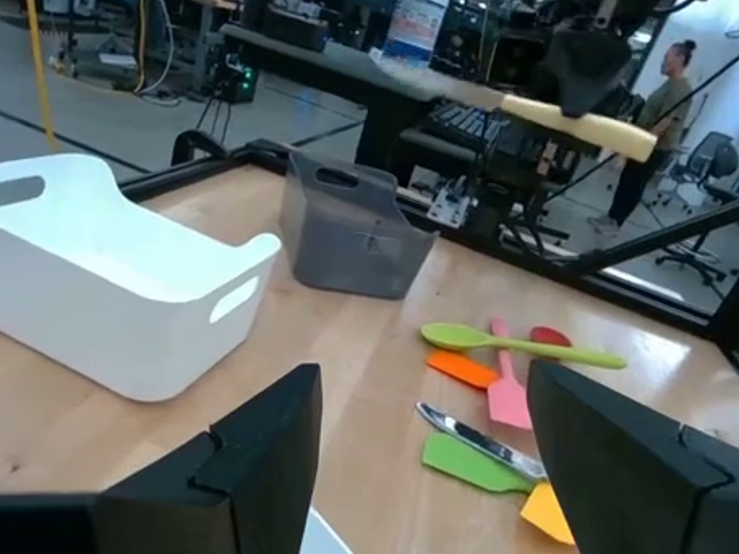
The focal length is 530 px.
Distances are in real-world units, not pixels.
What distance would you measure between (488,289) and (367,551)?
422 millimetres

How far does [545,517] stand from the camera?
0.310m

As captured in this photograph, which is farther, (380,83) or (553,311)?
(380,83)

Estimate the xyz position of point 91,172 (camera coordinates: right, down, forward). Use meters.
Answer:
(-0.219, -0.082, 0.414)

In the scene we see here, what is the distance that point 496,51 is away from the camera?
1.455ft

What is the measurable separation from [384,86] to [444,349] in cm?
73.6

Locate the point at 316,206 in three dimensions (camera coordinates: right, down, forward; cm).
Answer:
(-4.7, -6.3, 47.3)

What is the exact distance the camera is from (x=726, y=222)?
0.658m

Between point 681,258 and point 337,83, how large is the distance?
3793mm

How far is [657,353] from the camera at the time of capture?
0.617m

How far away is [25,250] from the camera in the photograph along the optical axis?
11.31 inches

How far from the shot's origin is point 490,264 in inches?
28.19

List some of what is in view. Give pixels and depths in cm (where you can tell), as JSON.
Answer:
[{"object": "grey bin", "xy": [354, 230], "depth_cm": 48.0}, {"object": "person", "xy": [668, 88]}]

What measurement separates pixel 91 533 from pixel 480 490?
0.325 metres

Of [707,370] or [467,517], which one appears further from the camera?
[707,370]

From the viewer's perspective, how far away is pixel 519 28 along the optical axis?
17.23 inches

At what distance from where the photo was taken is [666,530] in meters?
0.062

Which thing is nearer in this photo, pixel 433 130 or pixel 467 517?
pixel 467 517
